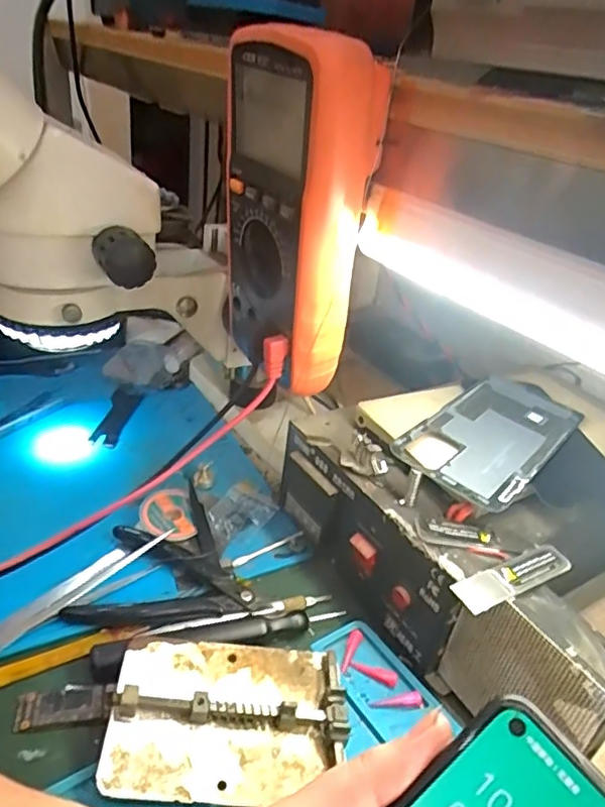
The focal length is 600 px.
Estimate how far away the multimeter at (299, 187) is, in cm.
32.3
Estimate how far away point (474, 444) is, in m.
0.389
